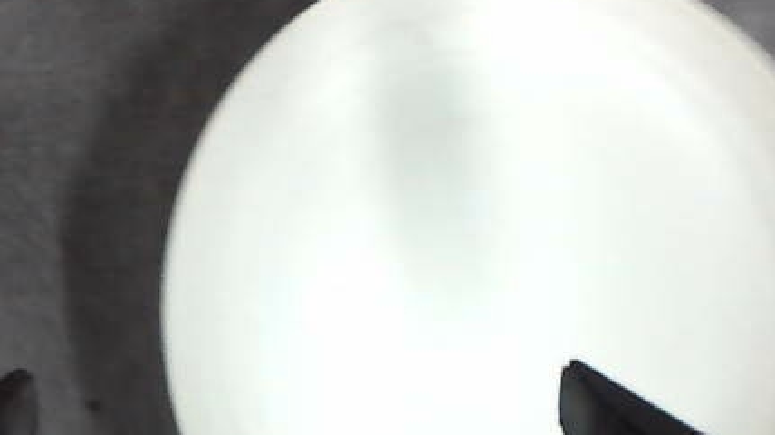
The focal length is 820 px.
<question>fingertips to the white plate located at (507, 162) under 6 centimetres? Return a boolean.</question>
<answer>false</answer>
